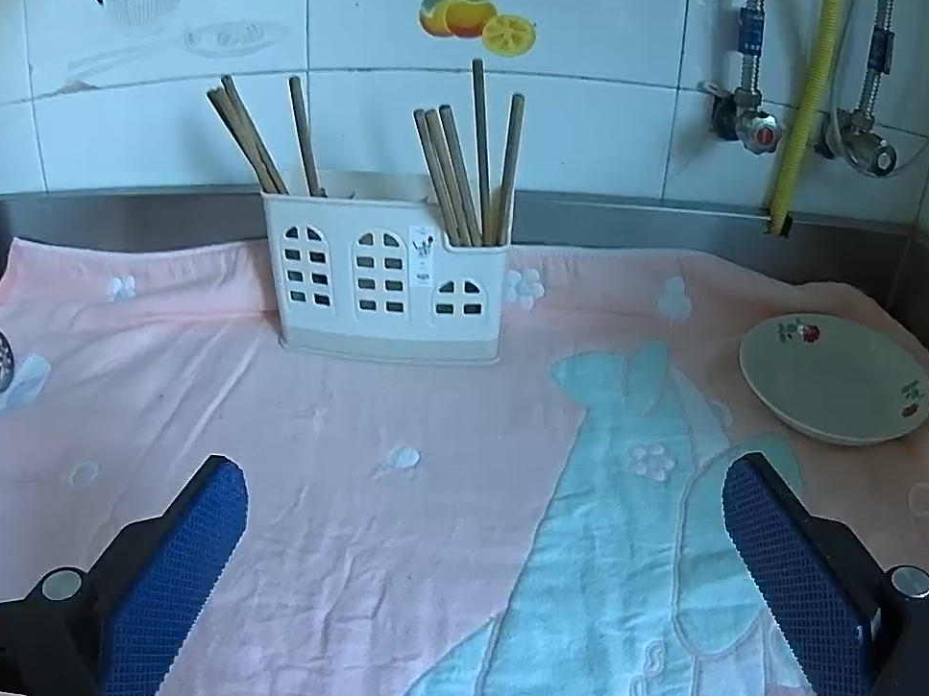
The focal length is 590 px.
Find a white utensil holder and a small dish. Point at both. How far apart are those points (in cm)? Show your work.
White utensil holder: at (373, 280), depth ~ 45.7 cm
Small dish: at (837, 380), depth ~ 45.9 cm
Gap in the image plane ~ 41.4 cm
Depth gap = 45.9 - 45.7 = 0.2 cm
Distance = sqrt(gap in the image plane**2 + depth gap**2) = sqrt(41.4**2 + 0.2**2) = 41.4 cm
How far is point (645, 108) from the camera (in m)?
0.501
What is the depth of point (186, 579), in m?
0.082
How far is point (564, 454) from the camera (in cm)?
40.4
